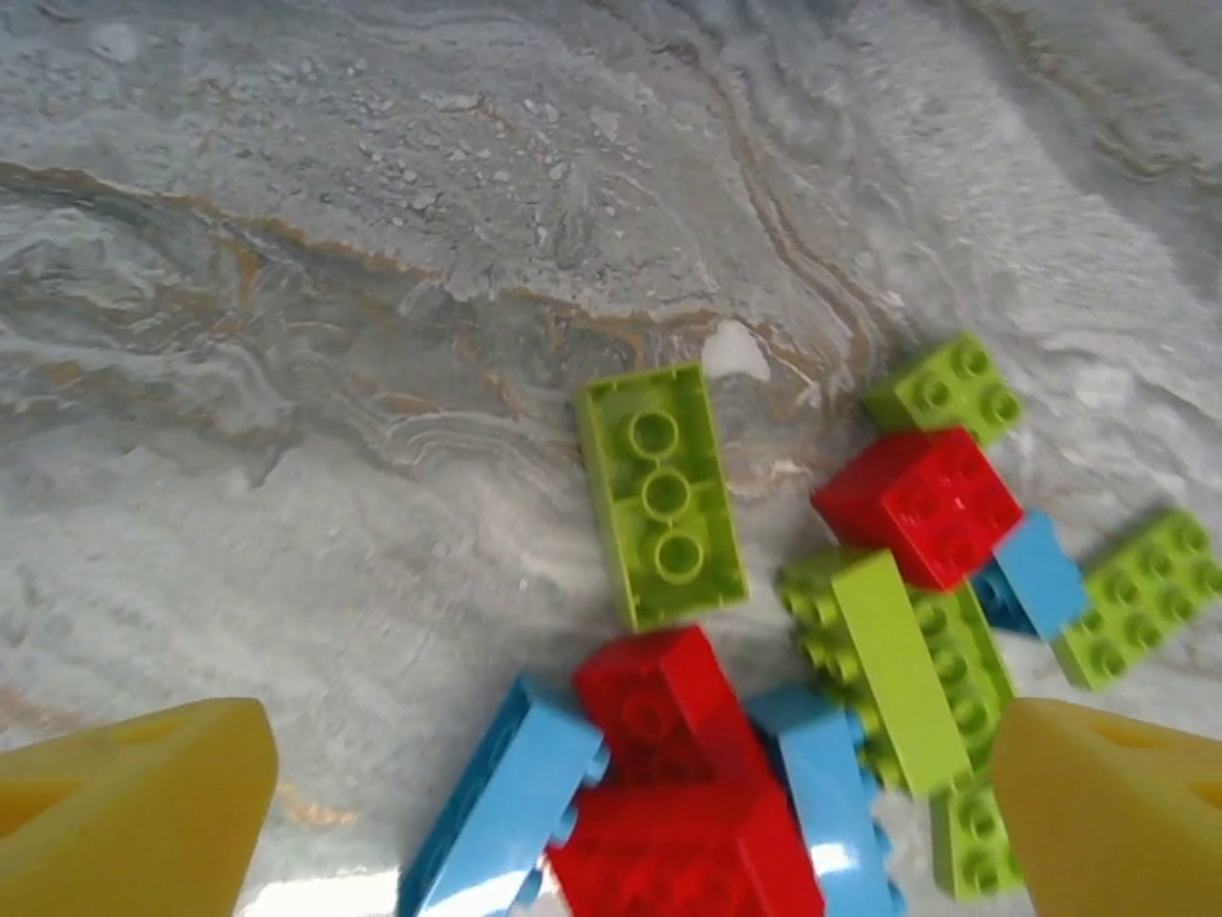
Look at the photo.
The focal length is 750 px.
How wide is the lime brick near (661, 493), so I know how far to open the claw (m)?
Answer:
0.035 m wide.
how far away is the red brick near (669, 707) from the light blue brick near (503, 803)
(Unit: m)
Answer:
Straight line: 0.044 m.
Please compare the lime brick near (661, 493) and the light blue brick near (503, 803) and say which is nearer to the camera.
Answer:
The light blue brick is in front.
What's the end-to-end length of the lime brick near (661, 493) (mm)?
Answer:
around 63 mm
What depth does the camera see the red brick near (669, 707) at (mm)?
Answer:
Depth: 182 mm.
